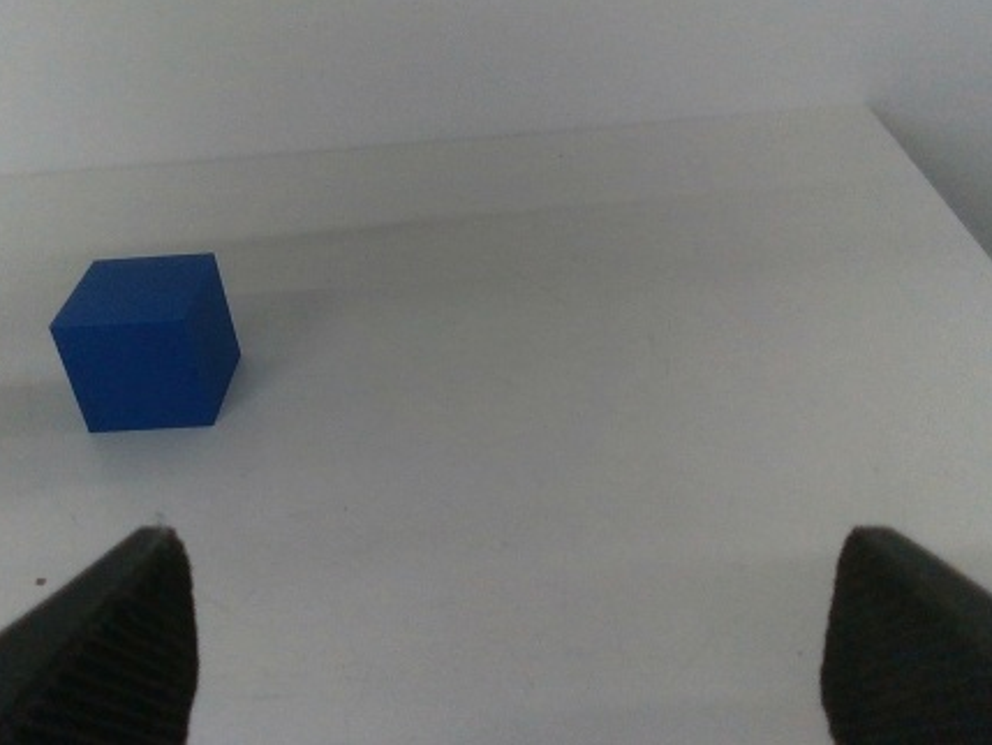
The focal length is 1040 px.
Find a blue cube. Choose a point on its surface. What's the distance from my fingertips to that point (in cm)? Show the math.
Where the fingertips would meet: at (514, 605), depth ≈ 11.9 cm
Blue cube: at (144, 329), depth ≈ 39.1 cm
Forward = object depth - fingertip depth = 39.1 - 11.9 = 27.2 cm
Right of the fingertips ≈ -12.3 cm
Down from the fingertips ≈ -3.1 cm
Total distance = √(forward² + right² + down²) = √(27.2² + (-12.3)² + (-3.1)²) = 30.0 cm
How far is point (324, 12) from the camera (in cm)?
61.2
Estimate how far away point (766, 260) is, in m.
0.490
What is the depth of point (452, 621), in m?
0.320
